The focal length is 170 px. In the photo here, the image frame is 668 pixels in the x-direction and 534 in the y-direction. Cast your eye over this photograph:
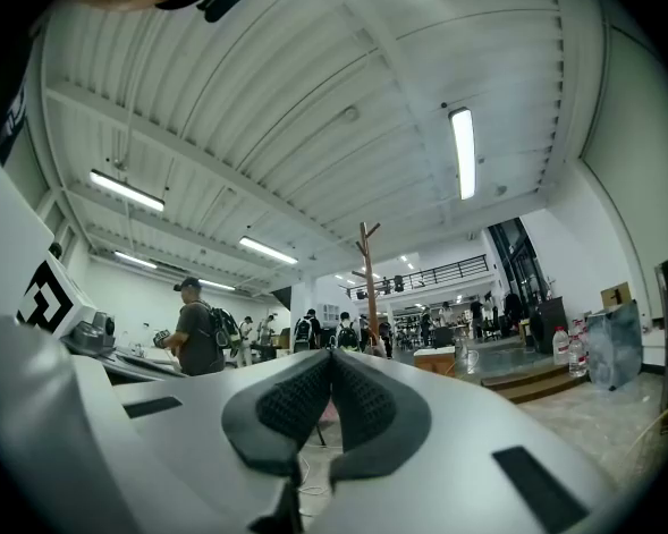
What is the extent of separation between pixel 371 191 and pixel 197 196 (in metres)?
2.726

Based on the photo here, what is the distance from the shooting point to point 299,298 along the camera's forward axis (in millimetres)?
5069

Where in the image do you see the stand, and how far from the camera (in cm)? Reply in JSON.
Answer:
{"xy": [370, 278], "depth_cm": 86.3}

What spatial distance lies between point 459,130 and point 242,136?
7.286ft

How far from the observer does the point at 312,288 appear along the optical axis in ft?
15.948

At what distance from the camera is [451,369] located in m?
2.181

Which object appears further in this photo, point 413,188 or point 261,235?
point 261,235

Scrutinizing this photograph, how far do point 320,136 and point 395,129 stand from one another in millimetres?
827

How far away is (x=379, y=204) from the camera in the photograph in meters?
2.670

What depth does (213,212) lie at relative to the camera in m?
2.544

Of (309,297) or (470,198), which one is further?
(309,297)

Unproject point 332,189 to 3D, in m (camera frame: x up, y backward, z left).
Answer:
(1.116, -2.348, 0.014)

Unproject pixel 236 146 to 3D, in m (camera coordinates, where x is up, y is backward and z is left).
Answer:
(1.394, -1.574, 1.126)

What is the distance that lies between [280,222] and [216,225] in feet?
4.310

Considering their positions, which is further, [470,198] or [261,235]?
[261,235]

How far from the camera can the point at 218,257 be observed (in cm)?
412.0

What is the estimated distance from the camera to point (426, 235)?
3.352 meters

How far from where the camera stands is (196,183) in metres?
1.930
